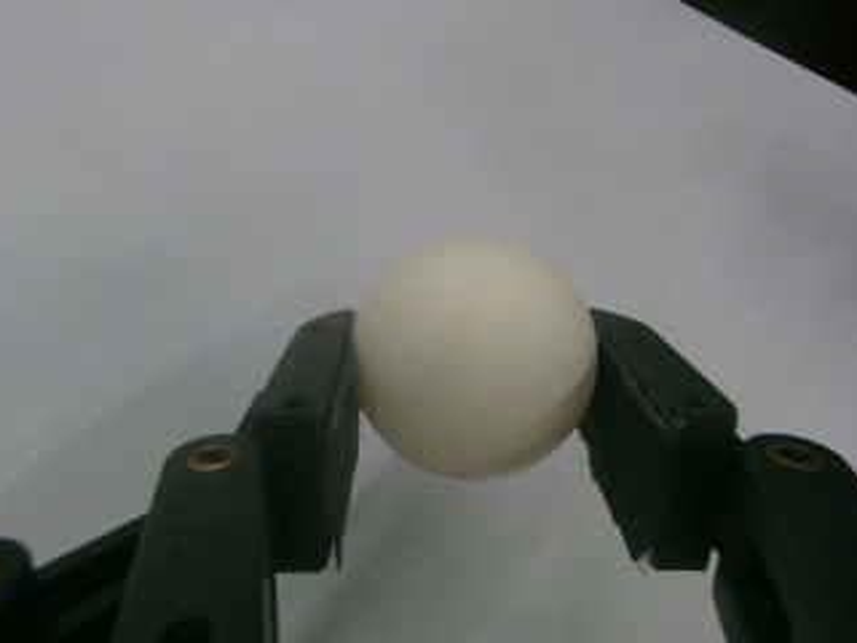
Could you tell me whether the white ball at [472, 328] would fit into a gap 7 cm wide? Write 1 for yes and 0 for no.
1
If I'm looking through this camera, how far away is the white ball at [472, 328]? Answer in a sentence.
The white ball at [472, 328] lies at roughly 0.069 m from the camera.
